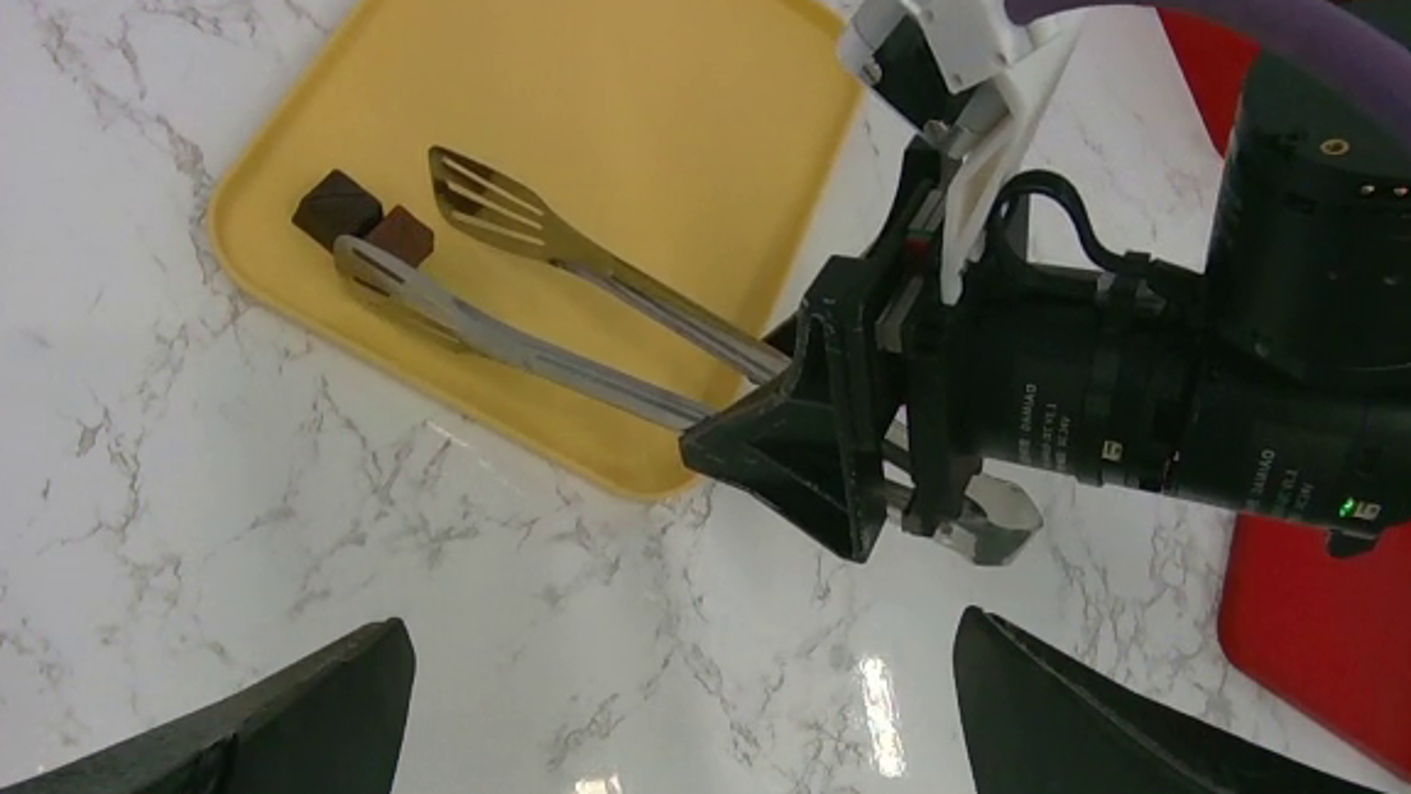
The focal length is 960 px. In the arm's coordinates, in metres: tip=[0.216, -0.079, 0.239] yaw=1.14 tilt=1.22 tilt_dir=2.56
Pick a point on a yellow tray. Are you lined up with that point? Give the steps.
Yellow tray: pixel (643, 74)
Where the gripper would land if it went straight down: (449, 748)
Error right in the image ≈ 0.066 m
Error up in the image ≈ 0.320 m
Image right, in the arm's axes = (cos(yaw), sin(yaw)) = (cos(1.14), sin(1.14)) = (0.418, 0.909)
Image up, in the arm's axes = (-sin(yaw), cos(yaw)) = (-0.909, 0.418)
Move = error right × image right + error up × image up = 0.066 × (0.418, 0.909) + 0.320 × (-0.909, 0.418) = (-0.263, 0.194) m
Target = tip + move = (0.216, -0.079) + (-0.263, 0.194) = (-0.047, 0.115) m
Length of the move = √((-0.263)² + 0.194²) = 0.327 m
Lined up (within 0.02 m)? 0.327 ≥ 0.02, so no
